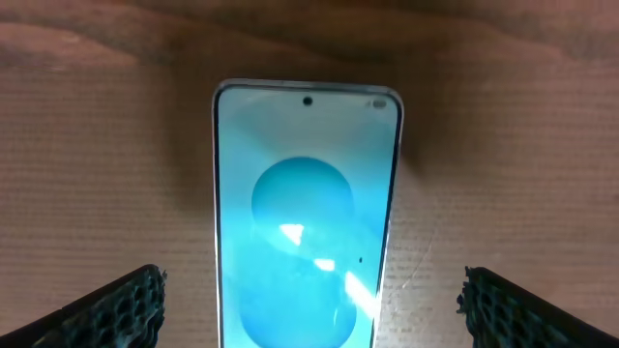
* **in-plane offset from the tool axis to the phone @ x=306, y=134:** Left by 0.1 cm, then up by 3.5 cm.
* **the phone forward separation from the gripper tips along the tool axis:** 3.8 cm.
